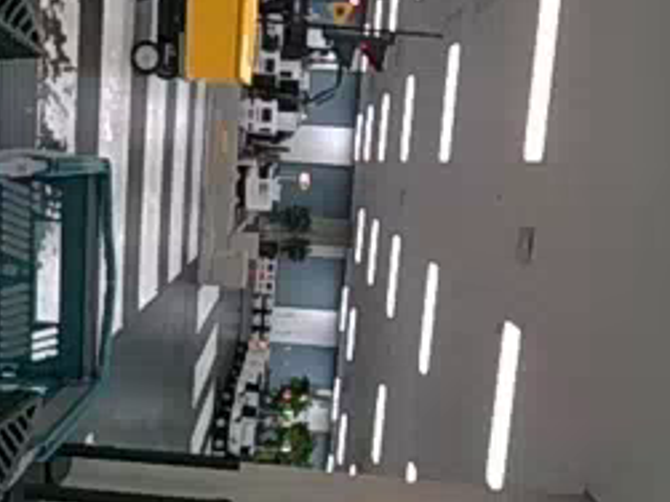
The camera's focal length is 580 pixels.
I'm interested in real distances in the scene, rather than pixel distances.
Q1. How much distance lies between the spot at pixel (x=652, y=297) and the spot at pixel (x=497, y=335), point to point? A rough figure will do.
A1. ~75 inches

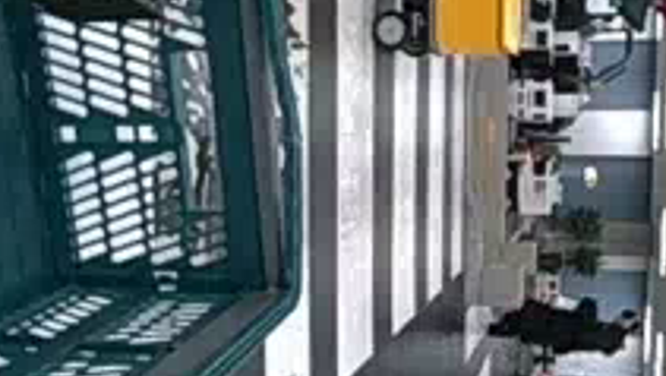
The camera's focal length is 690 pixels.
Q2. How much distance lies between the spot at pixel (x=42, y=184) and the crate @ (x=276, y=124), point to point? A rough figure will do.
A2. ~6 inches

